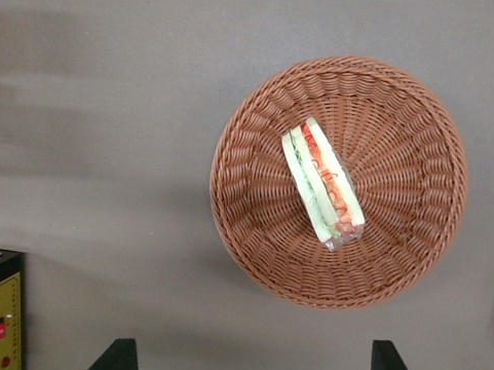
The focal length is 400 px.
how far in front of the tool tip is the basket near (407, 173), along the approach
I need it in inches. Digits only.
13.3
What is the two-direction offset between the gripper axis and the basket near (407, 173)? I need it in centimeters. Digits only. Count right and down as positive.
(+16.2, -5.2)
